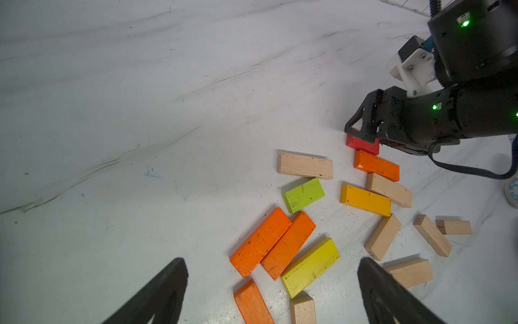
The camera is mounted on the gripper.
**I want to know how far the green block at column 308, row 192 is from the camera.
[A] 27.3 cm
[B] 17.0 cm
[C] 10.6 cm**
A

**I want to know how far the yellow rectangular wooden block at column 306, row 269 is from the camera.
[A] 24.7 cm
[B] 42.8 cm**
A

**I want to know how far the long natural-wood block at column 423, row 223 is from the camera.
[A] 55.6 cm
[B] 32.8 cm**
B

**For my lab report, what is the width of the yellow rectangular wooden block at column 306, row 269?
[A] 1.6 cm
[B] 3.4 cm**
B

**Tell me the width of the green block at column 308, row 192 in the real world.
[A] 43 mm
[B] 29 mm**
B

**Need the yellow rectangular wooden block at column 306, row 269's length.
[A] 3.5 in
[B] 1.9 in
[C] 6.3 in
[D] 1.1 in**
A

